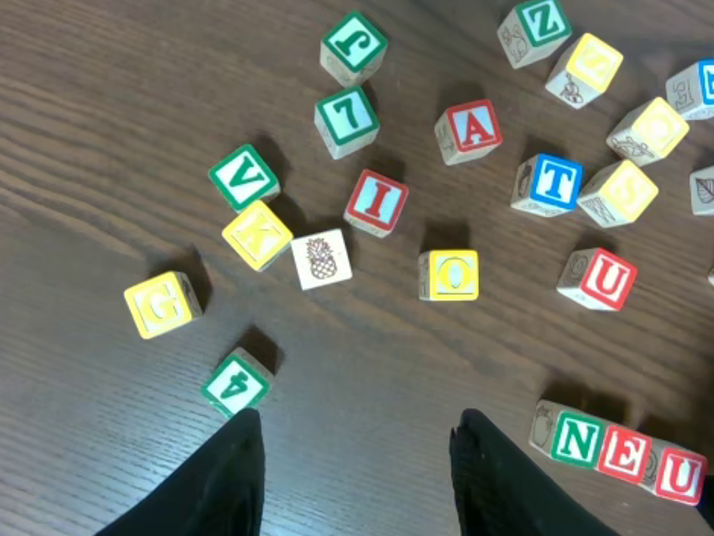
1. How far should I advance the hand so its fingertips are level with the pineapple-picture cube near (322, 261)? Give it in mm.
Roughly 186mm.
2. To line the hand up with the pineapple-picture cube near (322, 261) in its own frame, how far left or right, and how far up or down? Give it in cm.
1.8cm left, 5.3cm down.
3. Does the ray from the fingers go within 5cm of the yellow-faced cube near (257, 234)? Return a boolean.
False
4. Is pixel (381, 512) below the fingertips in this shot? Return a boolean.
True.
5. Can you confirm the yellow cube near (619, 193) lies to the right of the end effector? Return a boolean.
True
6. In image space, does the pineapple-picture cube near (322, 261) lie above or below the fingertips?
Above.
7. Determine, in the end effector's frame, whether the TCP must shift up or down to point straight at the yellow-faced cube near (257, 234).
Down.
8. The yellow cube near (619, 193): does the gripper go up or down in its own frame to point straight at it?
Down.
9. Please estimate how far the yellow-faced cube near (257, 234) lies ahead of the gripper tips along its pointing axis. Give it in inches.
Roughly 7.5in.
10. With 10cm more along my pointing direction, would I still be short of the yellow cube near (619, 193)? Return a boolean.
True
